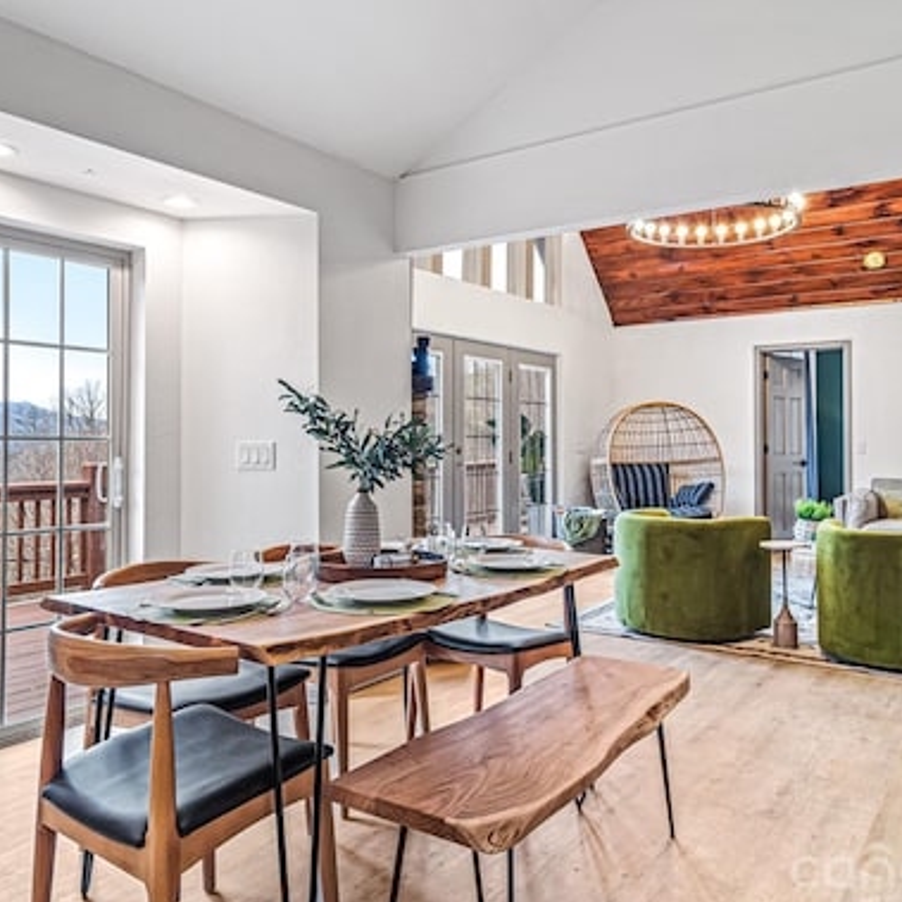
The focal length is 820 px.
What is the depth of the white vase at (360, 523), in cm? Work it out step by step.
Edge pixels: (365, 491), (360, 565)
Actual size ~ 20.5 cm
Size in the image = sqrt((365 - 360)**2 + (565 - 491)**2) = 74 px
Depth = focal length * actual size / size in the image = 820 * 20.5 / 74 = 227.2 cm
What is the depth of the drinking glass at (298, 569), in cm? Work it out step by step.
Edge pixels: (303, 544), (297, 602)
Actual size ~ 14.7 cm
Size in the image = sqrt((303 - 297)**2 + (602 - 544)**2) = 58 px
Depth = focal length * actual size / size in the image = 820 * 14.7 / 58 = 207.8 cm
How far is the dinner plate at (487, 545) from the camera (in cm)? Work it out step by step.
Edge pixels: (459, 545), (522, 543)
Actual size ~ 19.8 cm
Size in the image = sqrt((522 - 459)**2 + (545 - 543)**2) = 63 px
Depth = focal length * actual size / size in the image = 820 * 19.8 / 63 = 257.7 cm
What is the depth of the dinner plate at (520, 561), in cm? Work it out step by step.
Edge pixels: (471, 563), (559, 562)
Actual size ~ 25.2 cm
Size in the image = sqrt((559 - 471)**2 + (563 - 562)**2) = 88 px
Depth = focal length * actual size / size in the image = 820 * 25.2 / 88 = 234.8 cm
